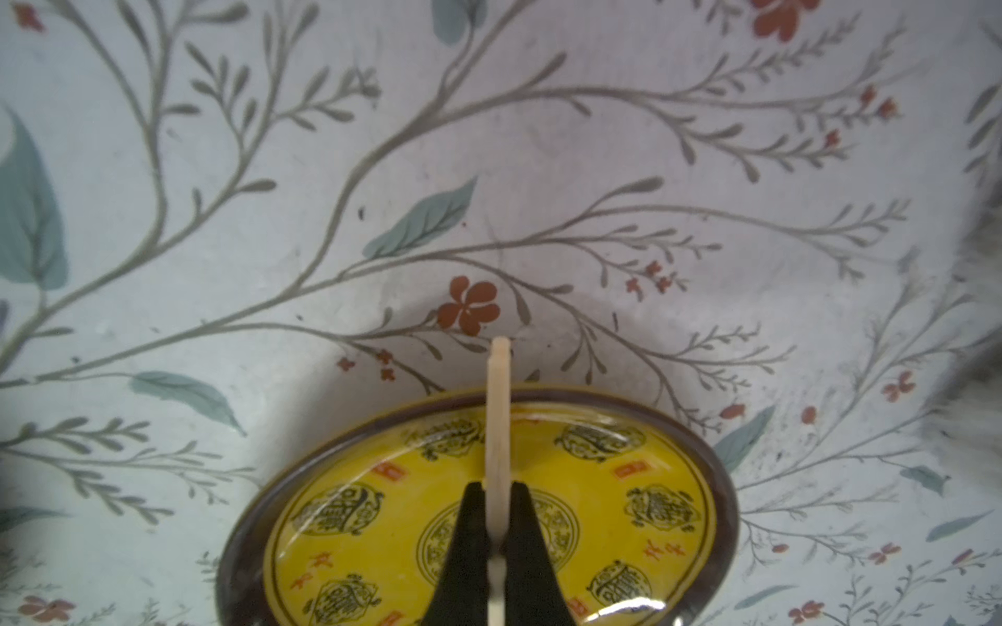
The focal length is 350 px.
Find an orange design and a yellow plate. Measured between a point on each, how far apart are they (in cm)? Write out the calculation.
Orange design: pixel (461, 309), depth ≈ 9.0 cm
Yellow plate: pixel (628, 503), depth ≈ 11.4 cm
Gap across the image ≈ 7.8 cm
Depth gap = 11.4 - 9.0 = 2.4 cm
Distance = √(gap across the image² + depth gap²) = √(7.8² + 2.4²) = 8.2 cm
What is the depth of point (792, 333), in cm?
10.8
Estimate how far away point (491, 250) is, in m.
0.085
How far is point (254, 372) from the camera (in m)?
0.090
